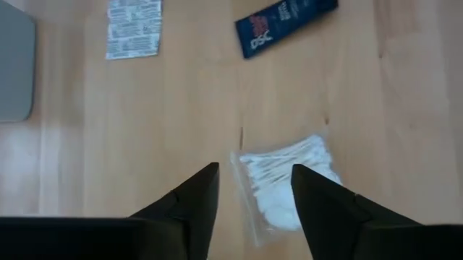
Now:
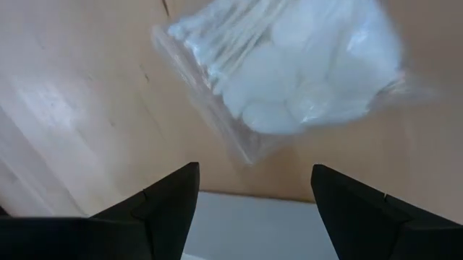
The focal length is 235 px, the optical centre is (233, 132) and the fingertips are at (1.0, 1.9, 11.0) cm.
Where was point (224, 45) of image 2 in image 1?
[269, 174]
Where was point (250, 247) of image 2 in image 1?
out of view
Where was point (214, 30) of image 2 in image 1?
[265, 166]
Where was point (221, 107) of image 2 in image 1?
[254, 205]
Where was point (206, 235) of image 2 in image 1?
out of view
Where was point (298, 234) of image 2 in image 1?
out of view
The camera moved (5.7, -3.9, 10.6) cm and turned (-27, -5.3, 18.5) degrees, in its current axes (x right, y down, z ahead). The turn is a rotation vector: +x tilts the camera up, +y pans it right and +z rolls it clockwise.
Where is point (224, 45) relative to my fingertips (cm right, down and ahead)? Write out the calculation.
In image 1: (269, 174)
Lens distortion: small
Corrected for the turn = (269, 174) rotated by (27, 5.3, -18.5) degrees = (287, 44)
Parallax in x = 287 - 224 = 63 px
Pixels from centre = 287 - 233 = 54 px
Depth = (focal length · move right - pixels from centre · move ahead) / parallax = (235 · 5.7 - 54 · 10.6) / 63 = (1339.5 - 572.4) / 63 = 767.1 / 63 = 12.2 cm
Right of the camera = (x - centre x) · depth / focal length = (224 - 233) · 12.2 / 235 = -0.5 cm
Down from the camera = (y - centre y) · depth / focal length = (45 - 132) · 12.2 / 235 = -4.5 cm
From the fingertips = (right, down, depth) - fingertips = (-0.5, -4.5, 12.2) - (1.0, 1.9, 11.0) = (-1.5, -6.4, 1.2) cm
Between the fingers? no
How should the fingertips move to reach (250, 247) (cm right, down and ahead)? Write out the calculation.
In image 1: out of view, so can't triangulate
Depth by eye ≈ 13.8 cm
Right of the camera = (x - centre x) · depth / focal length = (250 - 233) · 13.8 / 235 = 1.0 cm
Down from the camera = (y - centre y) · depth / focal length = (247 - 132) · 13.8 / 235 = 6.8 cm
From the fingertips = (right, down, depth) - fingertips = (1.0, 6.8, 13.8) - (1.0, 1.9, 11.0) = (0.0, 4.9, 2.8) cm
Between the fingers? no
